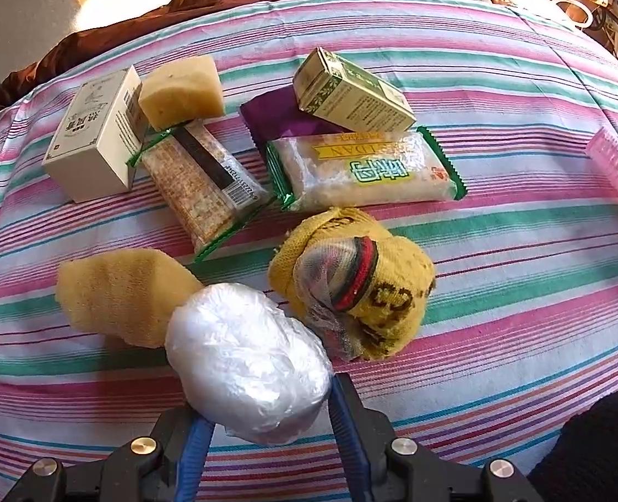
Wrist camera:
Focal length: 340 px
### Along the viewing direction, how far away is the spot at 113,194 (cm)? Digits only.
21.3

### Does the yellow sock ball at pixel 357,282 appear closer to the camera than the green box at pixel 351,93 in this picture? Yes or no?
yes

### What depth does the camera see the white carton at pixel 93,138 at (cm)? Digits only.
17.5

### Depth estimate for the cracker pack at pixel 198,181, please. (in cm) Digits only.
18.7

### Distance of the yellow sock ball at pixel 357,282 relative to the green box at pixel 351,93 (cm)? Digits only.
11.2

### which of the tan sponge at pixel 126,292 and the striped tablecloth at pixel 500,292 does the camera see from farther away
striped tablecloth

